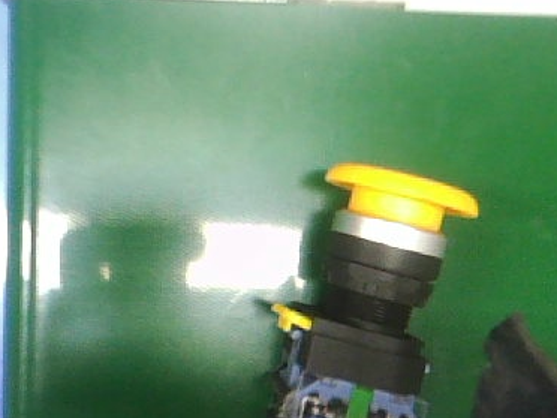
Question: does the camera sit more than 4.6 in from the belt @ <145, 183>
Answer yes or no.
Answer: yes

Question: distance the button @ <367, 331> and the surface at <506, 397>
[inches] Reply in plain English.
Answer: That's roughly 3.2 in.

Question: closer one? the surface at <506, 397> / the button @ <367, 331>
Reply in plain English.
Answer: That would be the surface at <506, 397>.

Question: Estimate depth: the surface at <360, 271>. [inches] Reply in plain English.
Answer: That's 7.3 in.

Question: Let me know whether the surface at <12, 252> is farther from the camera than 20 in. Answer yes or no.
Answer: no

